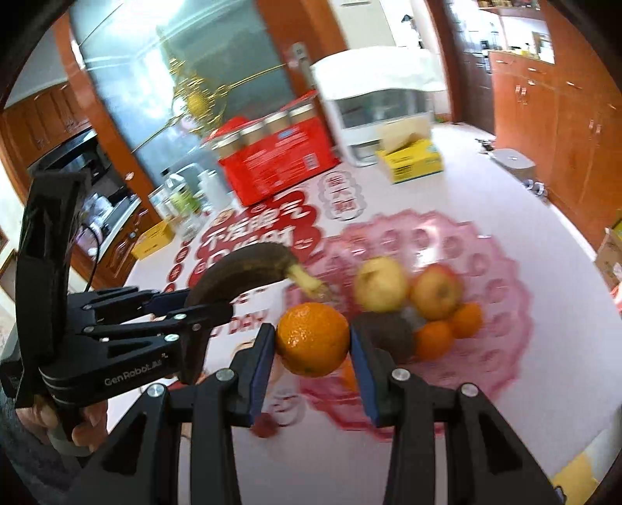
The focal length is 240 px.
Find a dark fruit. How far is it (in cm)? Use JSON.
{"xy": [385, 334], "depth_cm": 22.0}
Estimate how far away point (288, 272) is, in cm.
15.0
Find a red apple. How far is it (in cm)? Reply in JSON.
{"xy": [435, 291], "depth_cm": 22.3}
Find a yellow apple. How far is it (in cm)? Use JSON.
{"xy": [381, 284], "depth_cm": 24.6}
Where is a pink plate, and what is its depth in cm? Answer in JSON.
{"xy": [502, 280], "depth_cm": 20.4}
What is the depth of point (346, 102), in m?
0.436
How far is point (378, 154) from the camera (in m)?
0.481
